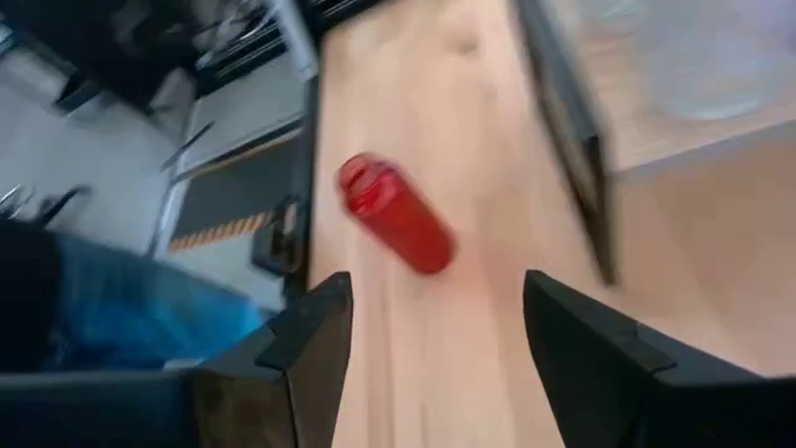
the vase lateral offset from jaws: 1 cm left
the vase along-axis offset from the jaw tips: 20 cm
